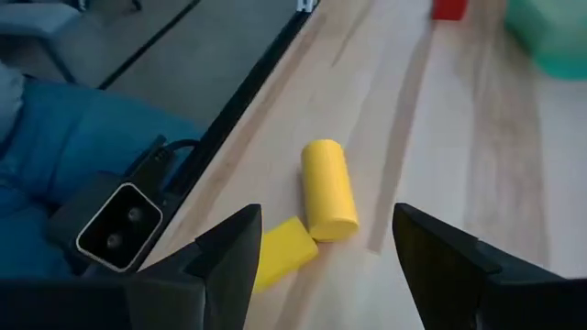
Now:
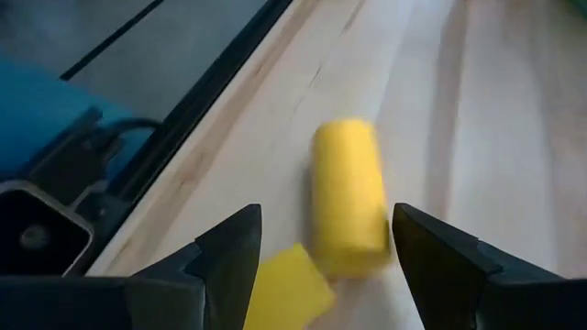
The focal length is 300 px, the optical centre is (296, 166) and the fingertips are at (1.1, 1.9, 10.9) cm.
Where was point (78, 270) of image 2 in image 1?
[153, 240]
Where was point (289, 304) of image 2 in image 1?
[286, 255]
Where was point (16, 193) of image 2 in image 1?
[127, 187]
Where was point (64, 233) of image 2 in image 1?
[149, 213]
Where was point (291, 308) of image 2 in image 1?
[287, 257]
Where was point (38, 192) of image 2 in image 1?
[137, 188]
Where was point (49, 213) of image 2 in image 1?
[142, 200]
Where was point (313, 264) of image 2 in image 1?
[305, 230]
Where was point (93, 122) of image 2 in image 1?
[161, 144]
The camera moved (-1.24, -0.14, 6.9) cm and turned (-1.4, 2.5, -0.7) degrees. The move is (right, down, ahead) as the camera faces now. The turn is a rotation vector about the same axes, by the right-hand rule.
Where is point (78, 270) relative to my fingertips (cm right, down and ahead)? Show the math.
In image 1: (153, 240)
Lens distortion: small
With the camera's turn undone = (153, 240) rotated by (1.4, -2.5, 0.7) degrees = (137, 232)
Parallax in x = 137 − 78 = 59 px
Pixels from centre = 137 − 296 = -159 px
Depth = (focal length × move right − pixels from centre × move ahead) / parallax = (300 × (-1.24) − (-159) × 6.9) / 59 = (-372 − (-1097.1)) / 59 = 725.1 / 59 = 12.3 cm
Right of the camera ≈ -9.1 cm
Down from the camera ≈ 4.4 cm
Offset = (right, down, depth) − fingertips = (-9.1, 4.4, 12.3) − (1.1, 1.9, 10.9) = (-10.2, 2.5, 1.4) cm
Between the fingers? no
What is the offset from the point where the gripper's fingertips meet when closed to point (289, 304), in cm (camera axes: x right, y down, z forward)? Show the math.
In image 1: (286, 255)
Lens distortion: small
With the camera's turn undone = (286, 255) rotated by (1.4, -2.5, 0.7) degrees = (272, 247)
Parallax in y = 247 − 304 = -57 px
Pixels from centre = 247 − 166 = 81 px
Depth = (focal length × move down − pixels from centre × move ahead) / parallax = (300 × (-0.14) − 81 × 6.9) / (-57) = (-42 − 558.9) / (-57) = -600.9 / (-57) = 10.5 cm
Right of the camera = (x − centre x) × depth / focal length = (289 − 296) × 10.5 / 300 = -0.2 cm
Down from the camera = (y − centre y) × depth / focal length = (304 − 166) × 10.5 / 300 = 4.8 cm
Offset = (right, down, depth) − fingertips = (-0.2, 4.8, 10.5) − (1.1, 1.9, 10.9) = (-1.3, 2.9, -0.4) cm
Between the fingers? no
